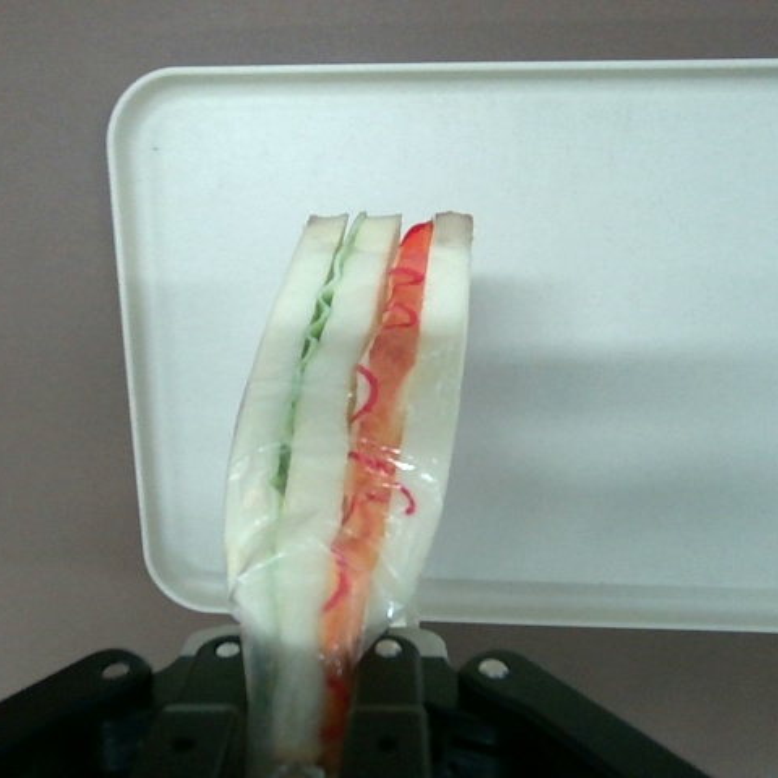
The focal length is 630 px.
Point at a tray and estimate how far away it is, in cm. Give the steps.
Location: (660, 324)
Opposite edges: (497, 64), (497, 621)
Size in the image = 621 - 64 = 557 px
Real size ≈ 27.0 cm
Depth = focal length * real size / size in the image = 630 * 27.0 / 557 = 30.5 cm
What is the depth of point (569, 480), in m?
0.31
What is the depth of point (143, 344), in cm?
31.2
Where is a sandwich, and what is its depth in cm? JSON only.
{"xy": [346, 456], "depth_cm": 12.9}
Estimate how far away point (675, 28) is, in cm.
26.5
